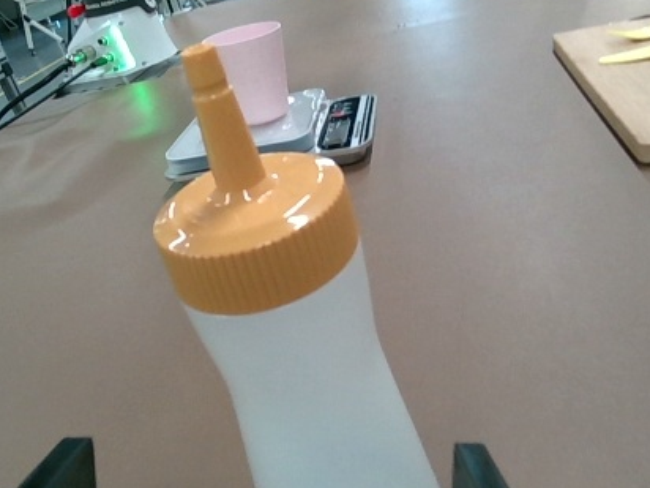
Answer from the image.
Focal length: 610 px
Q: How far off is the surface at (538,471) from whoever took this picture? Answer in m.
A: 0.252 m
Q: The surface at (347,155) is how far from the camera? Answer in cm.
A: 54.7 cm
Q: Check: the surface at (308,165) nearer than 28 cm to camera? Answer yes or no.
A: yes
